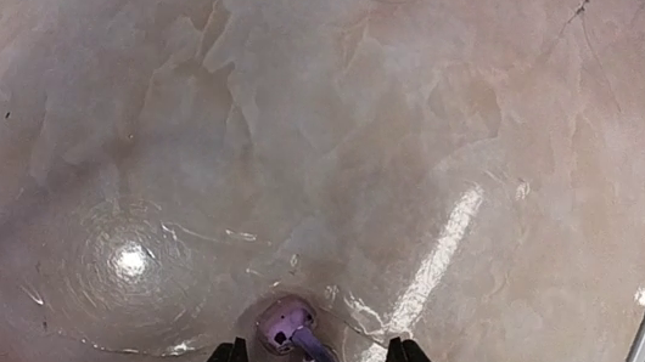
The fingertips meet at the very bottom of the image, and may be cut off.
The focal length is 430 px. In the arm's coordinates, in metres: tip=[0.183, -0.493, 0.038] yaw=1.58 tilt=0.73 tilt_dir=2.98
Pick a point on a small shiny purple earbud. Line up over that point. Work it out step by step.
Small shiny purple earbud: at (284, 326)
Going straight down, the gripper lands at: (304, 341)
Error right in the image ≈ -0.006 m
Error up in the image ≈ 0.005 m
Image right, in the arm's axes = (cos(yaw), sin(yaw)) = (cos(1.58), sin(1.58)) = (-0.009, 1.000)
Image up, in the arm's axes = (-sin(yaw), cos(yaw)) = (-1.000, -0.009)
Move = error right × image right + error up × image up = -0.006 × (-0.009, 1.000) + 0.005 × (-1.000, -0.009) = (-0.005, -0.006) m
Target = tip + move = (0.183, -0.493) + (-0.005, -0.006) = (0.178, -0.499) m
Length of the move = √((-0.005)² + (-0.006)²) = 0.008 m
Lined up before the move (within 0.02 m)? 0.008 < 0.02, so yes
